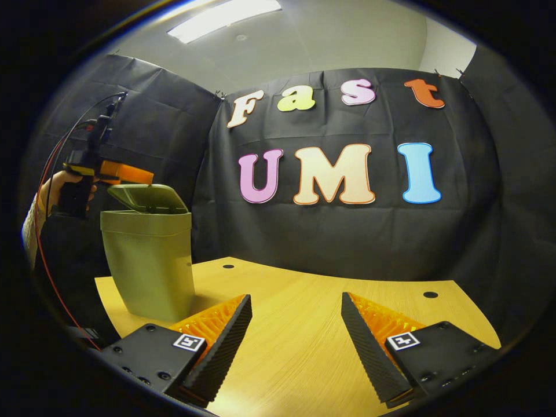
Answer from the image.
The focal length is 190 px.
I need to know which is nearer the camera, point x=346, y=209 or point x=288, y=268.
point x=346, y=209
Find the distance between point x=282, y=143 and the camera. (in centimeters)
91.1 cm
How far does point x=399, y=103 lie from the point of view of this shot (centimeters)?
61.1 cm
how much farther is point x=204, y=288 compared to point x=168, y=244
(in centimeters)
21.3 cm
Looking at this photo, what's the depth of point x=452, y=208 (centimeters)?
48.9 cm
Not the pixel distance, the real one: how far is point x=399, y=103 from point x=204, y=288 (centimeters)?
115.1 cm
